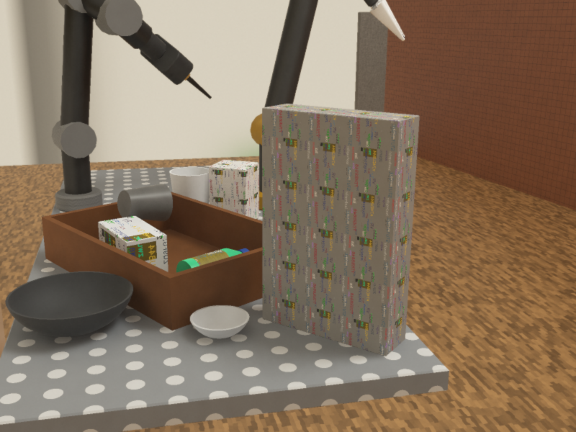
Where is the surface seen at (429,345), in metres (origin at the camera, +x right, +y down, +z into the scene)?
(0.510, 0.466, 2.411)

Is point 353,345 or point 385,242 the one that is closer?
point 385,242

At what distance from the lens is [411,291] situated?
9.456 ft

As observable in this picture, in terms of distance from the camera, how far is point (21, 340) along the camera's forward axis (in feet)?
2.818

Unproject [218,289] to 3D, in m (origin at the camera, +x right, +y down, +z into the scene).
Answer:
(-0.097, 0.103, 0.933)

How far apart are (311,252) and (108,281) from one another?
311 mm

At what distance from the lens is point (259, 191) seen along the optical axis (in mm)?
1469

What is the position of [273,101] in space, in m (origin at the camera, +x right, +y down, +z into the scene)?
(-0.031, -0.242, 1.407)

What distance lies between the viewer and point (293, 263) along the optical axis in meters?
0.874

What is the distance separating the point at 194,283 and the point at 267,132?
8.90 inches

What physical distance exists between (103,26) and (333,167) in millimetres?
733

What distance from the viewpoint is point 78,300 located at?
954 millimetres

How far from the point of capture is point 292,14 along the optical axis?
1.373 meters

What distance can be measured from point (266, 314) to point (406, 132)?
325mm

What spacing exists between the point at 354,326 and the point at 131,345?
28.4cm

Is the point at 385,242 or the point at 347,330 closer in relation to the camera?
the point at 385,242

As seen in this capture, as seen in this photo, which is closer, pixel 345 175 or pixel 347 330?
pixel 345 175

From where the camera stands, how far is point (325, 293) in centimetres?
85.6

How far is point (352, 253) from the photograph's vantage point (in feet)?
2.688

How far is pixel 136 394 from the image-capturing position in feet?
2.427

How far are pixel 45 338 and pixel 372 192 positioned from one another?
46.1 cm
